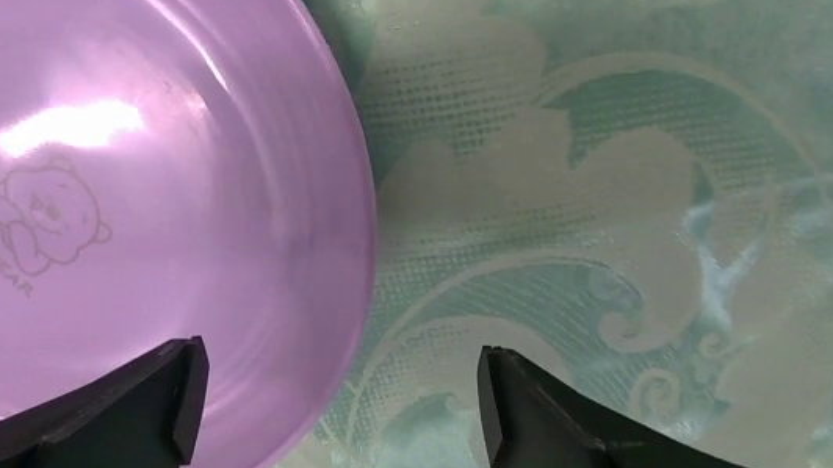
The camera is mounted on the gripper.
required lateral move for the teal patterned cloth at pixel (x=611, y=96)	right
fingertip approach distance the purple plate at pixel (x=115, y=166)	0.053 metres
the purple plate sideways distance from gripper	0.064 metres to the left
